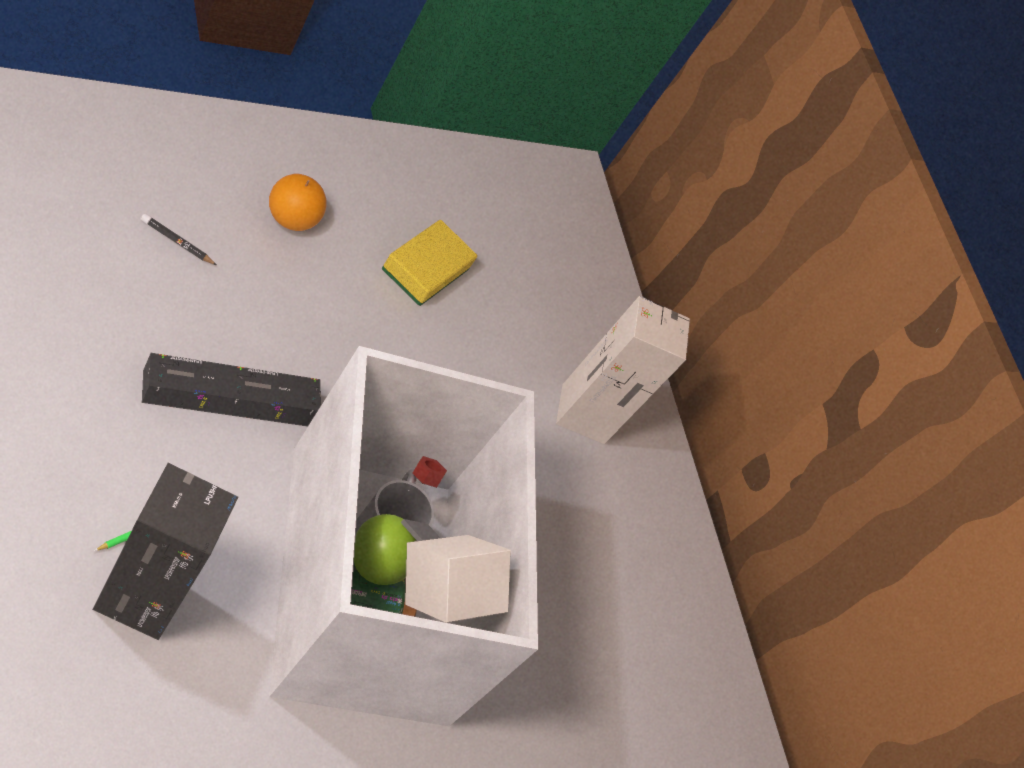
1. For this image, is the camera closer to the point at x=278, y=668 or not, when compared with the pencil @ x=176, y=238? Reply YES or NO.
YES
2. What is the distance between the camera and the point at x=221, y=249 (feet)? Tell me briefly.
Around 5.6 feet.
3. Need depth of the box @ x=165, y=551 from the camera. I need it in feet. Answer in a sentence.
That's 4.2 feet.
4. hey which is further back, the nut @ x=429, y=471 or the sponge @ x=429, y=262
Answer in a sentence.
The sponge is deeper.
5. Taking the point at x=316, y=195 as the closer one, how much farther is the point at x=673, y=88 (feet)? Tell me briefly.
0.9 feet farther.
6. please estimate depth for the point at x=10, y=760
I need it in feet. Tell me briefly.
Roughly 4.2 feet.
